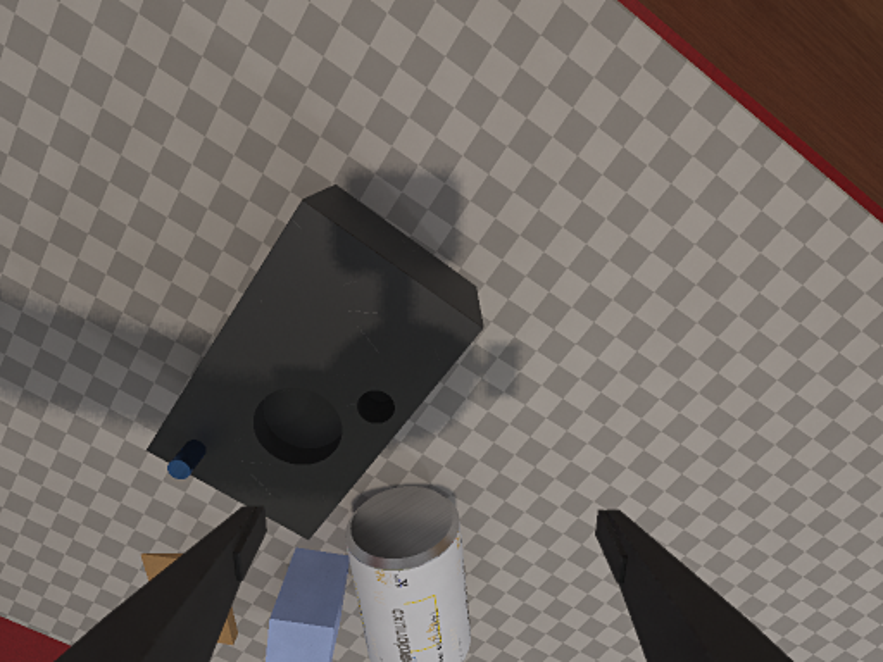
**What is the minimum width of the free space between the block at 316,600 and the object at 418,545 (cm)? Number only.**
1.3

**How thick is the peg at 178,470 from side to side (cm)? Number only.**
1.1

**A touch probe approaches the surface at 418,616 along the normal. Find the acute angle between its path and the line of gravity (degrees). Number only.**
12

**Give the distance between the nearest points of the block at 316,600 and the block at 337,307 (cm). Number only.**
7.9

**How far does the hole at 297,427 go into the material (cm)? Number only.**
1.5

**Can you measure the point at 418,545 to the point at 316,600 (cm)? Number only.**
9.9

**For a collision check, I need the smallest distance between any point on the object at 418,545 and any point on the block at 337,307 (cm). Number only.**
2.4

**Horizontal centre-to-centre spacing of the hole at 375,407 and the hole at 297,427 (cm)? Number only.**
4.3

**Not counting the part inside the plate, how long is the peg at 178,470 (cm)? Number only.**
1.8

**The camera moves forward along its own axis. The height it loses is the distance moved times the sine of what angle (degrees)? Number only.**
69

